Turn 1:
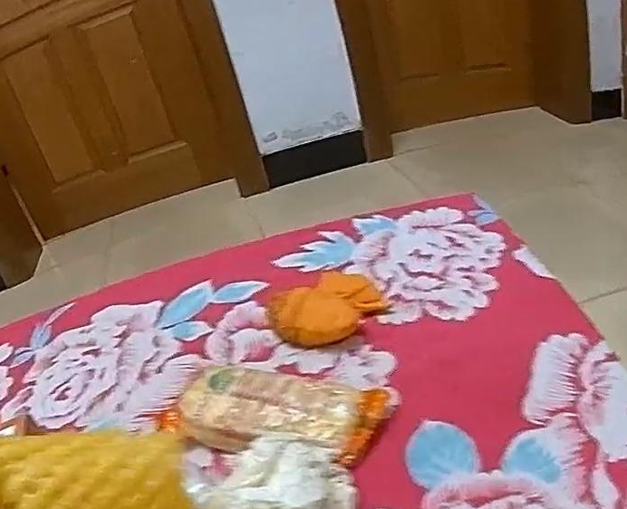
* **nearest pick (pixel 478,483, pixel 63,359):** Pixel 478,483
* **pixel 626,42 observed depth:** 191.9 cm
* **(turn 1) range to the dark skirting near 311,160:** 191.1 cm
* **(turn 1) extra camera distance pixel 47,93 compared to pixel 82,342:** 141.4 cm
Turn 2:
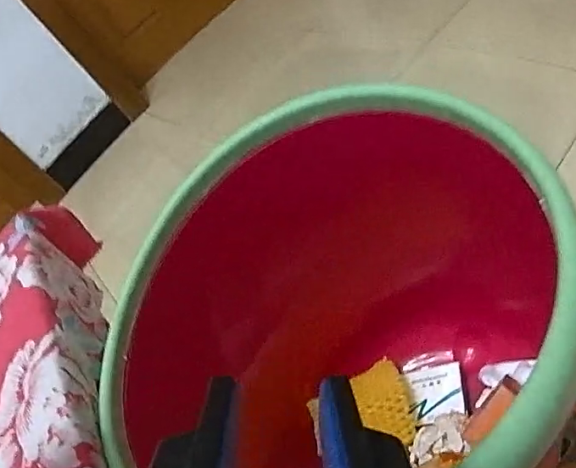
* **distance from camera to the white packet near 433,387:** 39.0 cm
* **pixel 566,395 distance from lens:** 14.0 cm
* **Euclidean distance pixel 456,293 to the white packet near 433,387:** 8.0 cm
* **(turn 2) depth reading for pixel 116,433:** 22.7 cm
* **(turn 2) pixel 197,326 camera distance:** 31.5 cm
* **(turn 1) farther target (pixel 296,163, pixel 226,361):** Pixel 296,163
